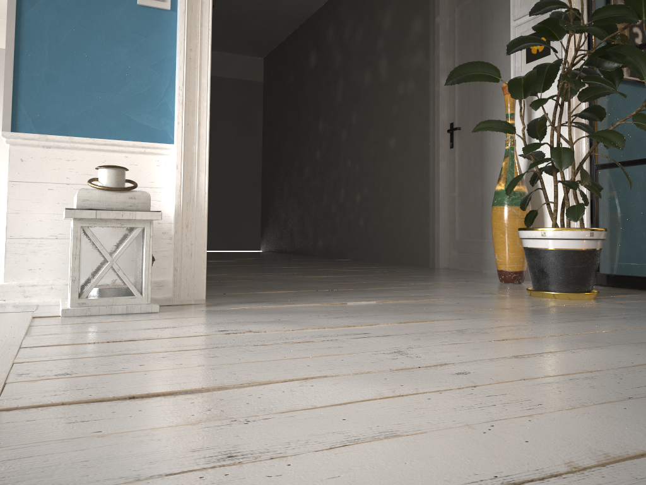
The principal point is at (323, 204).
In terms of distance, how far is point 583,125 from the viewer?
247 centimetres

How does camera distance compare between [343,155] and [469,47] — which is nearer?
[469,47]

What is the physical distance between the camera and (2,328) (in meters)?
1.46

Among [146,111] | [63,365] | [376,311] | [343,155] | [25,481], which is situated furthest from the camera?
[343,155]

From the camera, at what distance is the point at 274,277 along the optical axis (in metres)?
3.32

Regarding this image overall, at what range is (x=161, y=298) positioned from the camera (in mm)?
2100

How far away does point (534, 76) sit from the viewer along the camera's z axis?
7.67 ft

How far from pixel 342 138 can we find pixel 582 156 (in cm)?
329

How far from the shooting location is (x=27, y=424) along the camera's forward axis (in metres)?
0.74

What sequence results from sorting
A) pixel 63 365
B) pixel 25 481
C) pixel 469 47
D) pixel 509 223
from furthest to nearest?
pixel 469 47 > pixel 509 223 > pixel 63 365 > pixel 25 481

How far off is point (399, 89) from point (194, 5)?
3103 millimetres

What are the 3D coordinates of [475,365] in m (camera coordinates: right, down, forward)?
(0.30, 0.32, 1.10)

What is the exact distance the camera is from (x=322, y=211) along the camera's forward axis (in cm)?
649

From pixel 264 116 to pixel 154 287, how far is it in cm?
667

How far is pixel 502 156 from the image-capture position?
400cm

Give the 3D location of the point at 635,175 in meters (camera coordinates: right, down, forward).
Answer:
(1.58, -0.14, 2.81)

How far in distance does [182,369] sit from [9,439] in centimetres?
38

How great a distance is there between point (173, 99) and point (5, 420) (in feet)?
5.23

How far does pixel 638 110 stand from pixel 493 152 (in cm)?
175

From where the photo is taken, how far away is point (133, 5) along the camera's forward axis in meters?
2.13

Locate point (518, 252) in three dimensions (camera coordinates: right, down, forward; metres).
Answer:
(1.05, 0.26, 3.00)

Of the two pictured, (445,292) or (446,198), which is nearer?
(445,292)

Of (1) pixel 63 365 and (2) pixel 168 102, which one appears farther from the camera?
(2) pixel 168 102
